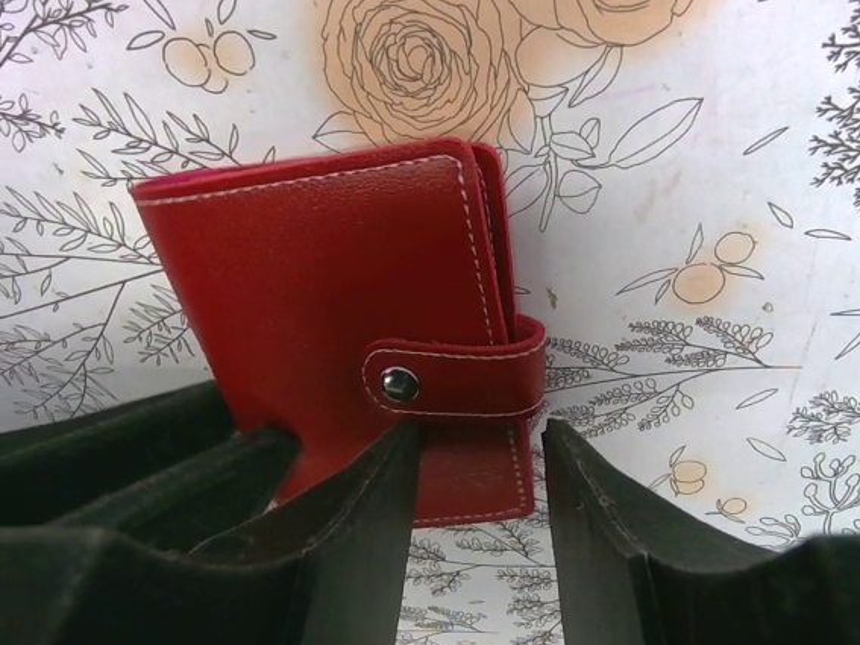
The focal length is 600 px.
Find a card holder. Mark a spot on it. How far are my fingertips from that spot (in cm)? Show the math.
Where the fingertips would meet: pixel (480, 437), depth ≈ 14.9 cm
Card holder: pixel (342, 283), depth ≈ 12.9 cm
Forward = object depth - fingertip depth = 12.9 - 14.9 = -2.0 cm
Right of the fingertips ≈ -3.0 cm
Down from the fingertips ≈ -3.6 cm
Distance = √(forward² + right² + down²) = √((-2.0)² + (-3.0)² + (-3.6)²) = 5.1 cm
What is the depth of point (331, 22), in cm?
11.4
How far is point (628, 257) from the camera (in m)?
0.136
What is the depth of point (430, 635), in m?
0.227
